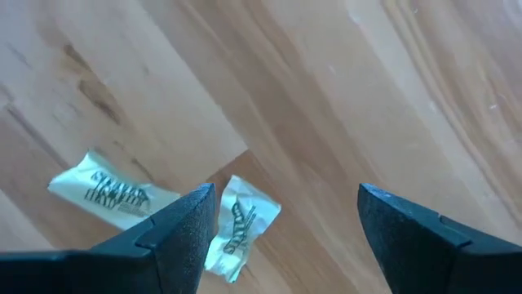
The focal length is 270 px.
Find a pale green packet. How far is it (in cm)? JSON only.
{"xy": [122, 200], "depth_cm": 14.8}
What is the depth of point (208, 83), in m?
0.147
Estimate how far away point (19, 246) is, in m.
0.161
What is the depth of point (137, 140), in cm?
15.1
